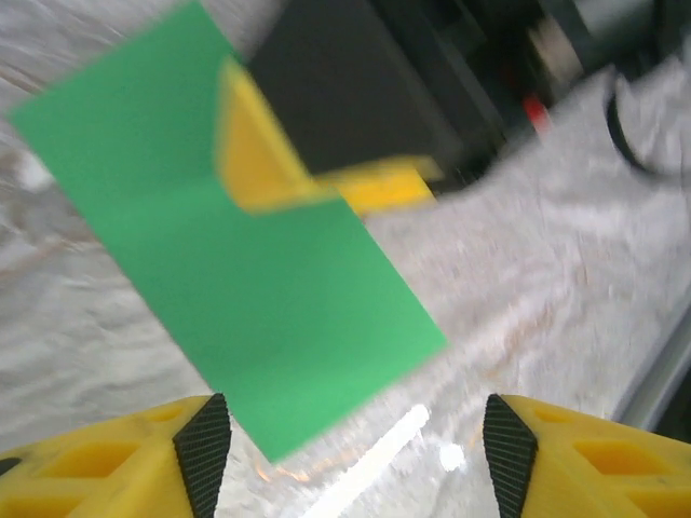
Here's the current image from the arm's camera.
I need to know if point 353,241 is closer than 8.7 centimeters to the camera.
no
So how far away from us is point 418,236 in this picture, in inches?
10.0 inches
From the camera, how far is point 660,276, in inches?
13.6 inches
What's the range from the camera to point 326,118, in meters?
0.100 meters
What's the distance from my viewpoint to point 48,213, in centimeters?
17.7 centimeters
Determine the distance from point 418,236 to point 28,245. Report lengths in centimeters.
19.1 centimeters
